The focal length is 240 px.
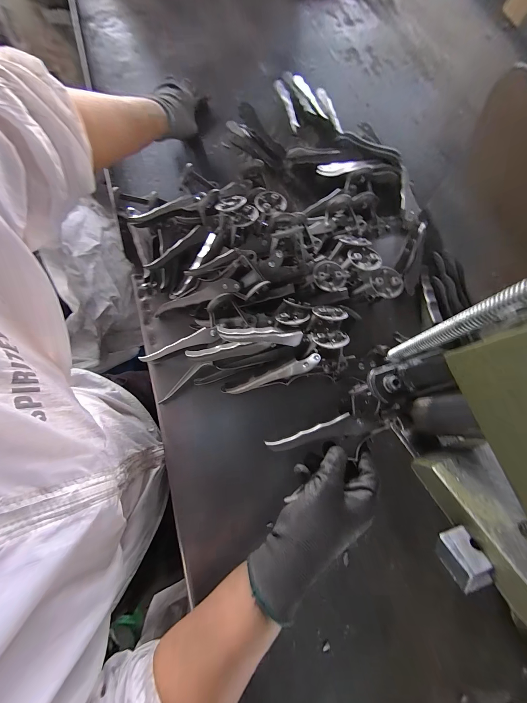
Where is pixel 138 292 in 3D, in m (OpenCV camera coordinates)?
(-0.198, -0.095, 0.390)

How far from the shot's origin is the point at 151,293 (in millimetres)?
399

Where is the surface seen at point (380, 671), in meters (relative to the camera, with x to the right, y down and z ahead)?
(0.130, 0.352, 0.268)

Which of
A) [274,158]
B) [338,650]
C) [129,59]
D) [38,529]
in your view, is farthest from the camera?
[129,59]

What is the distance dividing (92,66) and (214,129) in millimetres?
333

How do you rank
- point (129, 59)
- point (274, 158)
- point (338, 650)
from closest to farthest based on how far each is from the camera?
point (338, 650), point (274, 158), point (129, 59)

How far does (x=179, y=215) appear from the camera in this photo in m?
0.400

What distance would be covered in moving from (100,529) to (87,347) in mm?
668

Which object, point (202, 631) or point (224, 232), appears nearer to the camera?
point (202, 631)

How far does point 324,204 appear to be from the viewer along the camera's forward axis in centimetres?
42.9

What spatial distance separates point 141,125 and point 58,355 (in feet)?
1.120

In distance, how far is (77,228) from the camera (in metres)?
0.721

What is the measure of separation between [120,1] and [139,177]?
51.9 cm

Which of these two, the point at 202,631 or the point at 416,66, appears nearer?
the point at 202,631

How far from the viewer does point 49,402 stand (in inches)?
7.70

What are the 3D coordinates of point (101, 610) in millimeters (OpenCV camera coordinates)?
(-128, 204, 194)

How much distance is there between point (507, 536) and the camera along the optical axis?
0.404 feet

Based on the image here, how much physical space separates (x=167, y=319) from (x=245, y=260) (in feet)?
0.516

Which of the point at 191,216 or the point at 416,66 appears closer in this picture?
the point at 191,216

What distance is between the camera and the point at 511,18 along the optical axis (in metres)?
0.594

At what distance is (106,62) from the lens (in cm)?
52.4

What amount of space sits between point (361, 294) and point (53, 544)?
1.299 feet

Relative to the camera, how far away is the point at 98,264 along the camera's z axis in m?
0.743
